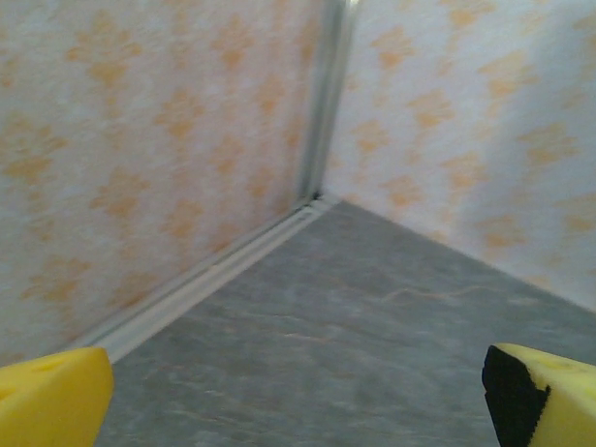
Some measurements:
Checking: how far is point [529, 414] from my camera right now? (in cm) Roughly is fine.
approx. 8 cm
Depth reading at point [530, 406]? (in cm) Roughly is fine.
approx. 8 cm
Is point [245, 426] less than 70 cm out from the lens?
yes
